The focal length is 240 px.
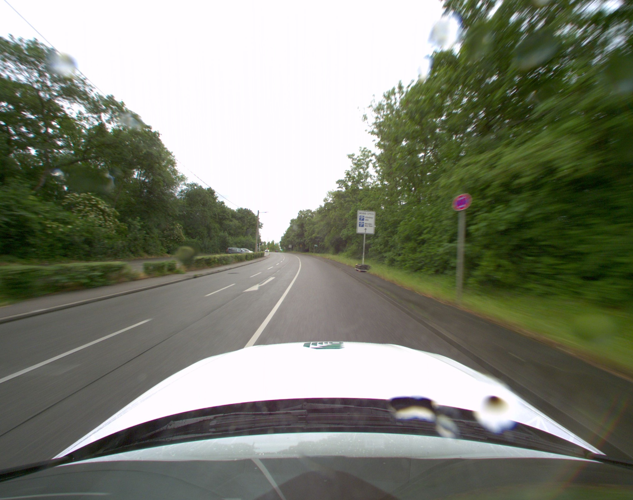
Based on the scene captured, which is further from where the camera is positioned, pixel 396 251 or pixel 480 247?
pixel 396 251

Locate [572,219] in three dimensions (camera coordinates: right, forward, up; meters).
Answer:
(7.53, 7.06, 0.89)

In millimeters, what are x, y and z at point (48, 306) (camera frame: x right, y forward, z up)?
(-7132, 6646, -1498)

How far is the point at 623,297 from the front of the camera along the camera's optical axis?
5102 mm

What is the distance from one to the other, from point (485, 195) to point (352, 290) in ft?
19.7

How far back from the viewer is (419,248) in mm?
14487

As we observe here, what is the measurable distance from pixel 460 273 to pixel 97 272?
45.4ft

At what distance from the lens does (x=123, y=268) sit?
10.7 metres

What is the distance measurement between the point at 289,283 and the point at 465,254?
23.8ft

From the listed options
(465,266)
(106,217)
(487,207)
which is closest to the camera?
(487,207)

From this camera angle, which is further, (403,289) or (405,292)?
(403,289)

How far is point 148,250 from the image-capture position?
33.2 metres

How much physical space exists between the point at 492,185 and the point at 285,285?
8810 mm

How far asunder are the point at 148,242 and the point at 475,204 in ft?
122

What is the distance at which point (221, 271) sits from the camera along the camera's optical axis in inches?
723

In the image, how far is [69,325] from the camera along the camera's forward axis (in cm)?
525

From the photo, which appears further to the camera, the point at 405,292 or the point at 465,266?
the point at 465,266

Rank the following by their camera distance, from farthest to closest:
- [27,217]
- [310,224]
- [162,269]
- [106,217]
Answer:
[310,224], [106,217], [27,217], [162,269]

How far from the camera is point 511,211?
773 cm

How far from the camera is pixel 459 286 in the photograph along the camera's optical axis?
9678mm

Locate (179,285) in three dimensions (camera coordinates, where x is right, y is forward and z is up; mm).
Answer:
(-6137, 11110, -1594)

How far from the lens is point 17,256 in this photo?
1816cm

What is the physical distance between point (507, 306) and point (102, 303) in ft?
38.9
